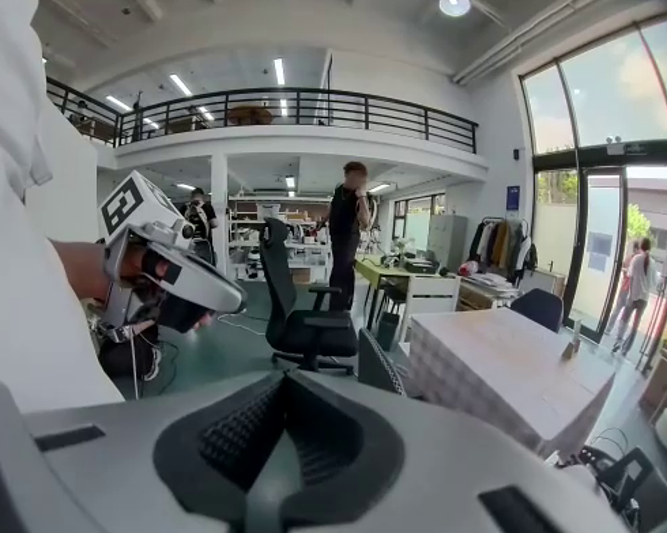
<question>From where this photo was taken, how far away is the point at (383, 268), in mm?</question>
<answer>roughly 1960 millimeters</answer>
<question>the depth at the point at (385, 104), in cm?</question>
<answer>roughly 347.0 centimeters</answer>
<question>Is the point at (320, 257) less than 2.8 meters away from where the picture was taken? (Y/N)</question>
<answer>N</answer>
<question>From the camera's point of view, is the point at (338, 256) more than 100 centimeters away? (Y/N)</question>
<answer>Y</answer>
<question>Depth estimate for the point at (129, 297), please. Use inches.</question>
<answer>roughly 5.5 inches</answer>
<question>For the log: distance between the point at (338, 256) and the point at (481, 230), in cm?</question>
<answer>roughly 308.0 centimeters</answer>
